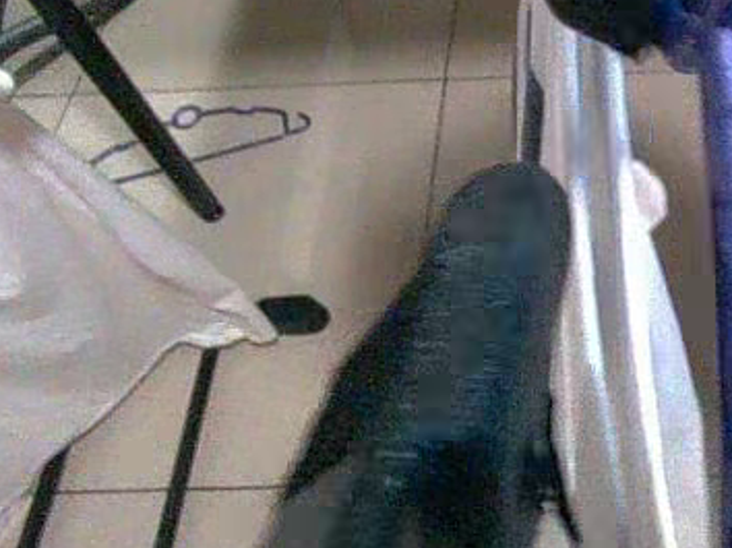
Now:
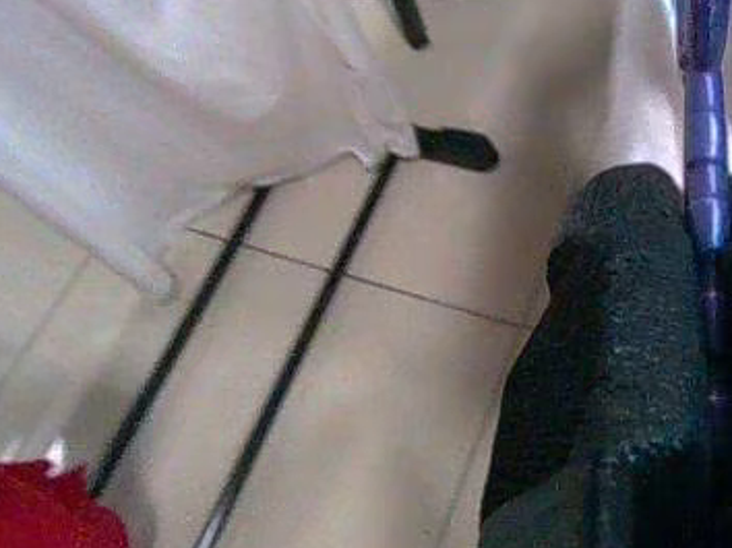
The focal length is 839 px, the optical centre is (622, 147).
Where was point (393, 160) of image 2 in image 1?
[215, 352]
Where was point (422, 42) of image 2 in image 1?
[216, 212]
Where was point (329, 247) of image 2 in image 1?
[165, 466]
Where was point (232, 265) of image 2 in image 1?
[50, 520]
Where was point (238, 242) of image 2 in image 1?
[50, 491]
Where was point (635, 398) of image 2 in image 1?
on the gripper
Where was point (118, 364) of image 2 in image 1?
out of view
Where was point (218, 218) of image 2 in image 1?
[21, 468]
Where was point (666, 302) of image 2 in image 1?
on the gripper
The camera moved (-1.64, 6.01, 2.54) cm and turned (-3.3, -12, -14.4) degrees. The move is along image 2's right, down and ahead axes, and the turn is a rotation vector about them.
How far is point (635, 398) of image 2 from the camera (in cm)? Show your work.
Match in image 1: it moves with the camera, so can't triangulate
Estimated depth ≈ 5.9 cm
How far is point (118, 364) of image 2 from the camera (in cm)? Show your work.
Match in image 1: out of view, so can't triangulate
Estimated depth ≈ 96.2 cm
